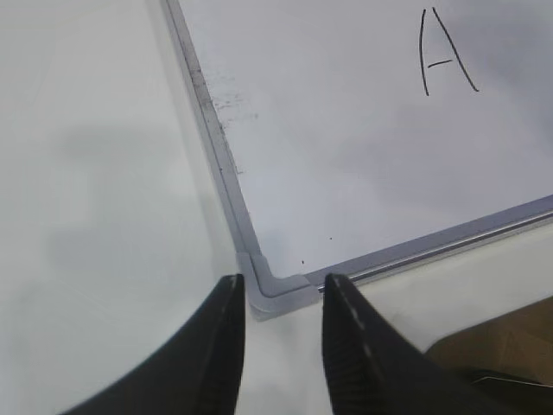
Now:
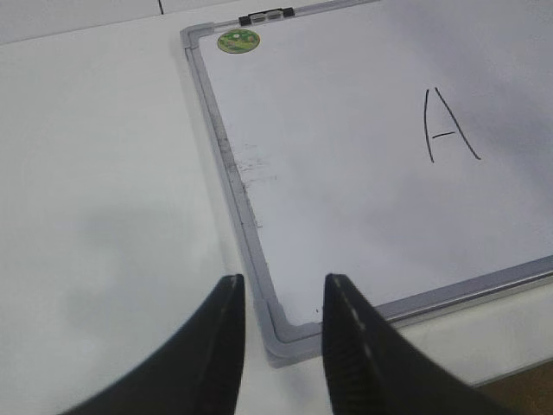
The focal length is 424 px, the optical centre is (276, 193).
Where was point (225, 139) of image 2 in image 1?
[198, 71]
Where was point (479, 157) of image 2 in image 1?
[477, 89]
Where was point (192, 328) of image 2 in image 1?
on the gripper
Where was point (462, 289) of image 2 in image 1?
[455, 234]
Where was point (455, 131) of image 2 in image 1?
[453, 59]
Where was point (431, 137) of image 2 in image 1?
[427, 67]
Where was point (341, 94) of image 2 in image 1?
[328, 16]
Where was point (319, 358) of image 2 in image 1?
[306, 310]
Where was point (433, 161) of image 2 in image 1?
[427, 93]
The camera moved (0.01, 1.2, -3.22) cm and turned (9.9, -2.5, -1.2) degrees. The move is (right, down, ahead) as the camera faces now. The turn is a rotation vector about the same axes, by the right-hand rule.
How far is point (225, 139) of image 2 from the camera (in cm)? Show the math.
In image 1: (198, 71)
Lens distortion: small
Without the rotation = (198, 71) rotated by (-9.9, 2.5, 1.2) degrees = (221, 147)
Parallax in y = 147 − 139 = 8 px, too small to triangulate
Estimated depth ≈ 44.2 cm
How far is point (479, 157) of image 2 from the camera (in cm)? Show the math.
In image 1: (477, 89)
Lens distortion: small
Without the rotation = (477, 89) rotated by (-9.9, 2.5, 1.2) degrees = (496, 167)
Parallax in x = 496 − 479 = 17 px
Pixels from centre = 496 − 276 = 220 px
Depth = (focal length × move right − pixels from centre × move ahead) ÷ parallax = (424 × 0.01 − 220 × (-3.22)) ÷ 17 = (4.24 − (-708.4)) ÷ 17 = 712.64 ÷ 17 = 41.9 cm
